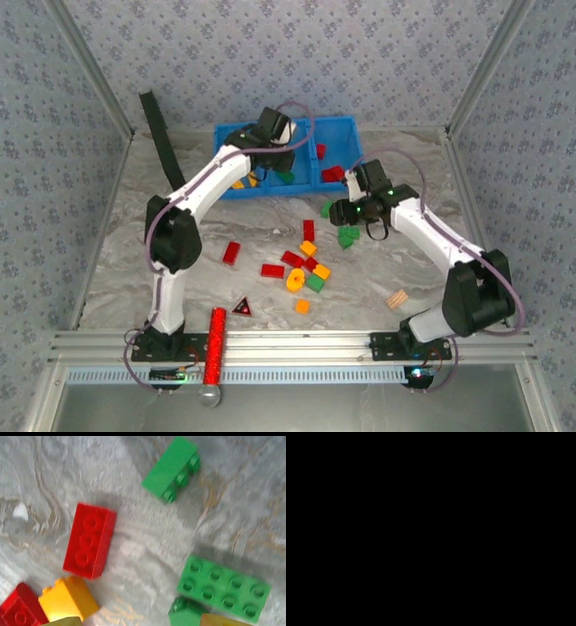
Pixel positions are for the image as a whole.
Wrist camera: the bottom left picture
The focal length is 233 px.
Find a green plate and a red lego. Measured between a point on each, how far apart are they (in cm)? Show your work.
Green plate: pixel (224, 588), depth ≈ 17.6 cm
Red lego: pixel (91, 540), depth ≈ 20.9 cm
Offset across the image ≈ 11.4 cm
Depth offset = 20.9 - 17.6 = 3.3 cm
Straight-line distance = sqrt(offset across the image^2 + depth offset^2) = sqrt(11.4^2 + 3.3^2) = 11.9 cm
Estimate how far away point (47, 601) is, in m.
0.205
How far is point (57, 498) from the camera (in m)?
0.240
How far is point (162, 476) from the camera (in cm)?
17.8
